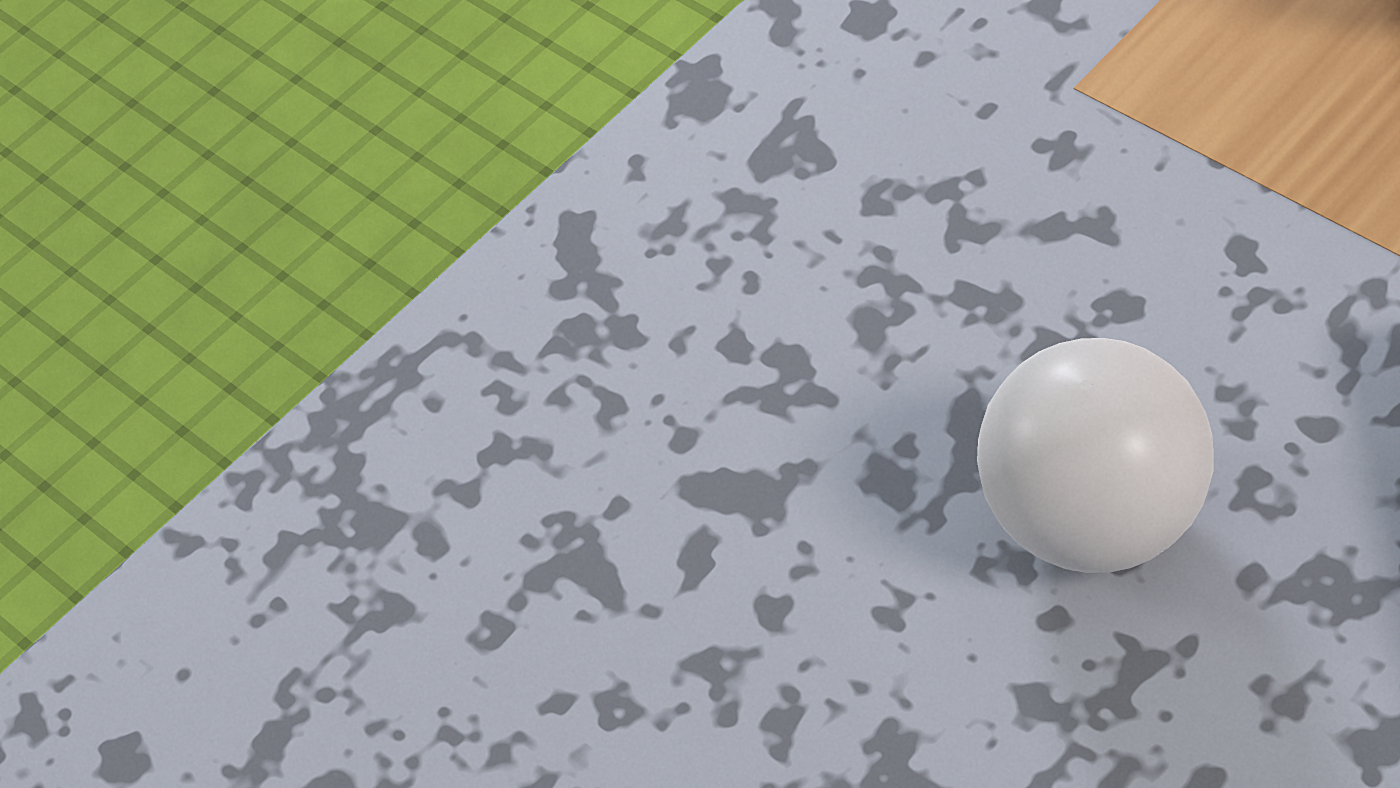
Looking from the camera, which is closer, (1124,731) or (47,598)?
(1124,731)

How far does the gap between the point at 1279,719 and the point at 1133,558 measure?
0.117ft

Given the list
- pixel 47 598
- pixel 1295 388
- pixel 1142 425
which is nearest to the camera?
pixel 1142 425

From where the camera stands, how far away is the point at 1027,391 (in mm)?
509

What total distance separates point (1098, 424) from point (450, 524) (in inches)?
5.01

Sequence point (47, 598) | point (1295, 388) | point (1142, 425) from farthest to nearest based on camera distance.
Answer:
point (47, 598) → point (1295, 388) → point (1142, 425)

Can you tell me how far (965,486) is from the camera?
0.546 metres

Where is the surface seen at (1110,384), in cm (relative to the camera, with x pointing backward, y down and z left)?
(-50.5, -0.2, -6.8)

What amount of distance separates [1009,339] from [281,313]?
1.306 metres

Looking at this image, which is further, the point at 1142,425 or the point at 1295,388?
the point at 1295,388

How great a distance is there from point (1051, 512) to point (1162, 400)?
26 mm

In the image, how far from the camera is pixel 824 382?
56.5 cm

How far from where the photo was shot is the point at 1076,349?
0.513 m

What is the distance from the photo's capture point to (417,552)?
21.99 inches

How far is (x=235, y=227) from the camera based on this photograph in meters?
1.882

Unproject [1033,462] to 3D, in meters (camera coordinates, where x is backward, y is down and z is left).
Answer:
(-0.505, 0.011, -0.055)

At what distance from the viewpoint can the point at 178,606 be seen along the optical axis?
56.1 centimetres

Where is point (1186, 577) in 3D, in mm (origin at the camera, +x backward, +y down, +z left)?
(-526, 32, -83)

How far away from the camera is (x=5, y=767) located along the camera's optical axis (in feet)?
1.792

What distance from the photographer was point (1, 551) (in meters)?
1.761

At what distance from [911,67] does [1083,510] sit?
0.448 feet

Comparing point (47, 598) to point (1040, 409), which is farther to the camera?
point (47, 598)

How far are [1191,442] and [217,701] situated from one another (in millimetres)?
178
